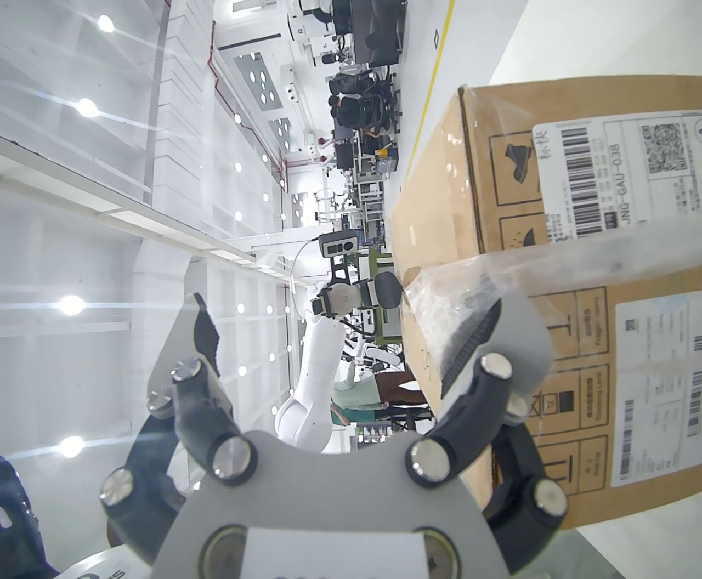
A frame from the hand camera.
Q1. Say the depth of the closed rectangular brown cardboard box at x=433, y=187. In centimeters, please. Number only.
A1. 17.4

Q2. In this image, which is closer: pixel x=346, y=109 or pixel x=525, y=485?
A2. pixel x=525, y=485

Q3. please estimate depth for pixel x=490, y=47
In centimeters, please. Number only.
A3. 148.5

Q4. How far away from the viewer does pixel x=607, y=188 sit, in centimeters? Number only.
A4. 11.5

